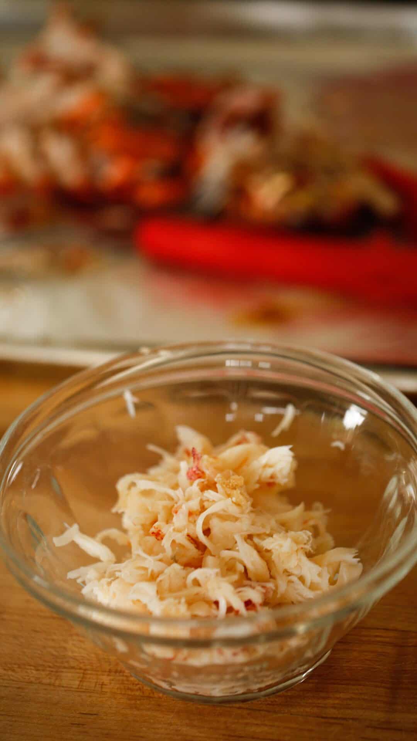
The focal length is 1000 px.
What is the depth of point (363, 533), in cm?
30.6
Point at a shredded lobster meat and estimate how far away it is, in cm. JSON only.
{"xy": [214, 534], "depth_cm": 27.9}
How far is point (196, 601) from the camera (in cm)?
26.3
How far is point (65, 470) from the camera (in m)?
0.327
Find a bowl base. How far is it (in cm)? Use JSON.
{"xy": [234, 696], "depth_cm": 27.5}
